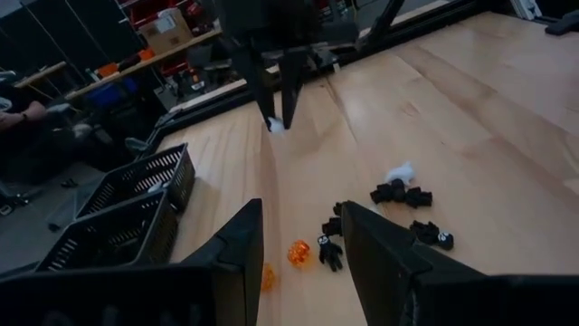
remaining end effector advance to the white ghost at <403, 172>?
18 centimetres
Is the white ghost at <403, 172> left or right of the robot hand?
right
